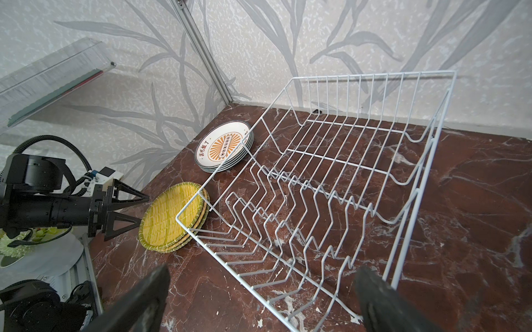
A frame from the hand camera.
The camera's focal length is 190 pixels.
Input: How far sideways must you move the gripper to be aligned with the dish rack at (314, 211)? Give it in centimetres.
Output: 11.0 right
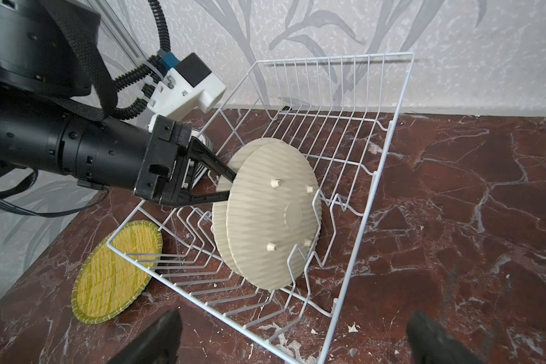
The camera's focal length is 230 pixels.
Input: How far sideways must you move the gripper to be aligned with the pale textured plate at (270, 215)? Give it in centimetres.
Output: 2.7 left
